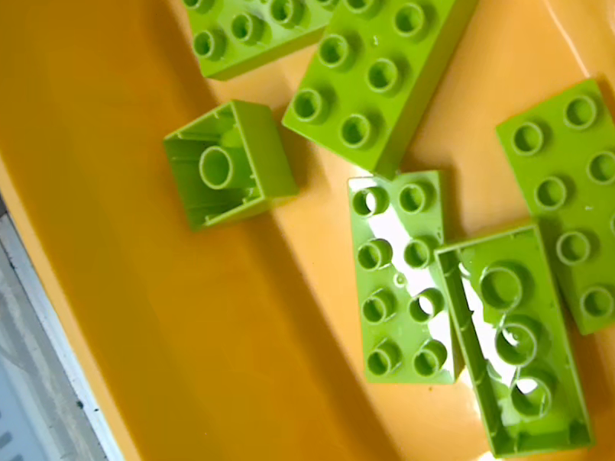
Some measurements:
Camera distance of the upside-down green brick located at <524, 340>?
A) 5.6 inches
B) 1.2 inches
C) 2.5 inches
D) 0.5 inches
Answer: A) 5.6 inches
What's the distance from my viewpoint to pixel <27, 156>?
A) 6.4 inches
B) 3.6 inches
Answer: A) 6.4 inches
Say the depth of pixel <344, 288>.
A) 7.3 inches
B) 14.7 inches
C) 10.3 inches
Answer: A) 7.3 inches
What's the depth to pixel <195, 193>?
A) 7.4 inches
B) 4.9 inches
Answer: A) 7.4 inches
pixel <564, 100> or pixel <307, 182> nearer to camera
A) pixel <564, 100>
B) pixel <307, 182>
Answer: A) pixel <564, 100>
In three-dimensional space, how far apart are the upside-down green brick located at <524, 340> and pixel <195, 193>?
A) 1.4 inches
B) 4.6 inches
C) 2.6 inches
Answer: B) 4.6 inches
